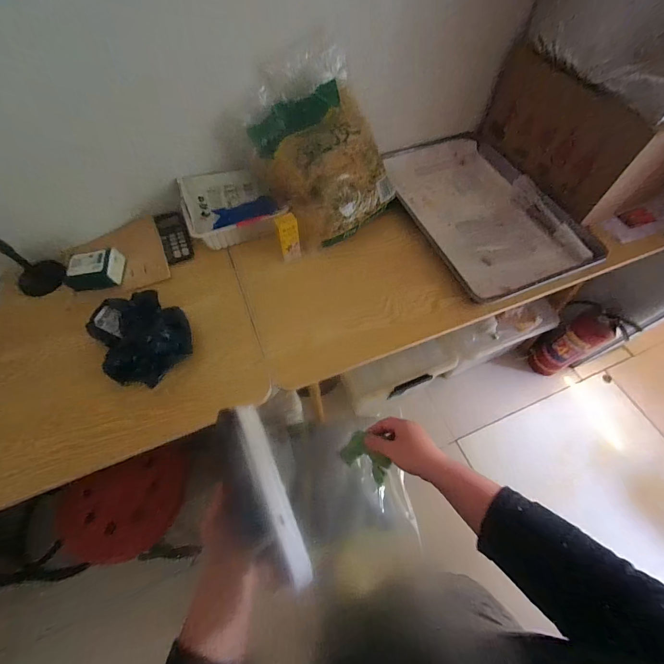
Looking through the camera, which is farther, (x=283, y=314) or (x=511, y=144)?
(x=511, y=144)

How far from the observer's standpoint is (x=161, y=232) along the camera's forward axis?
2.794ft

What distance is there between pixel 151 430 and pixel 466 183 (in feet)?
3.561

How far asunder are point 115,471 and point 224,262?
24.97 inches

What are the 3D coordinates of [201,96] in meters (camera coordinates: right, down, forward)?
(-0.303, -0.545, 0.732)

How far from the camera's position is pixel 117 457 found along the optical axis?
1.963 feet

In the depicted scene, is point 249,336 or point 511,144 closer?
point 249,336

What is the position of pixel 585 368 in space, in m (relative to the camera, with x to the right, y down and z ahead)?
(1.200, 0.174, 1.495)

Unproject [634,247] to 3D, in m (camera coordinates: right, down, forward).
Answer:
(0.821, -0.228, 0.857)

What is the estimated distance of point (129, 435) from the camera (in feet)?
2.020

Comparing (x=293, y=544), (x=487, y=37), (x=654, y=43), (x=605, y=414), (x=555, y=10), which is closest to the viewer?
(x=293, y=544)

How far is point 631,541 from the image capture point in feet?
4.307

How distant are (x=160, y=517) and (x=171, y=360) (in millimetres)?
491

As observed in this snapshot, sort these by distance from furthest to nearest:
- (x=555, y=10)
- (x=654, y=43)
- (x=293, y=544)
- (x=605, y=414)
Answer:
(x=605, y=414)
(x=555, y=10)
(x=654, y=43)
(x=293, y=544)

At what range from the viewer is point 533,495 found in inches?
62.45

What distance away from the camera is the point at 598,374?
4.842ft

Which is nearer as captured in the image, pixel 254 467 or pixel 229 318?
pixel 254 467

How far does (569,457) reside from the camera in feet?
4.927

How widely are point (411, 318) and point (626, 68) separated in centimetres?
73.1

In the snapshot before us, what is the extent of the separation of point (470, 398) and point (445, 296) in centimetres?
105.6

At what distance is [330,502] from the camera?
2.525 feet

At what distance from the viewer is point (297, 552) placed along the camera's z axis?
0.909ft

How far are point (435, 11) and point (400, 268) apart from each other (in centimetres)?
75.7
